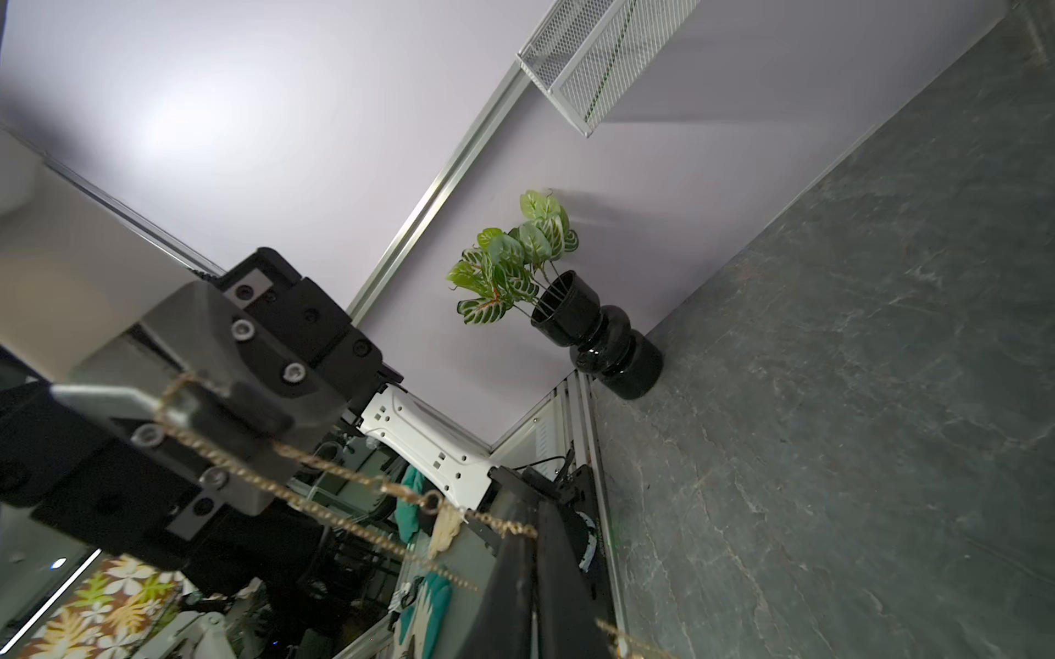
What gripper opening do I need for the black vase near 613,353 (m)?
0.096 metres
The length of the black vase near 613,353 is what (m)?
0.195 metres
